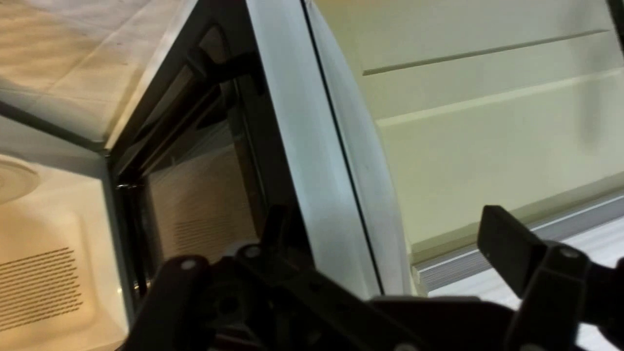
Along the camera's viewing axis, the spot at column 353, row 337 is 7 centimeters out.
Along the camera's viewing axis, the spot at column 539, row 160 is 80 centimeters out.
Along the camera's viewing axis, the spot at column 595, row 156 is 84 centimeters out.
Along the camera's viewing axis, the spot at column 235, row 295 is 11 centimeters out.
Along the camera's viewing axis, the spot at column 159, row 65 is 28 centimeters out.
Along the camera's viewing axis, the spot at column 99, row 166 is 41 centimeters out.
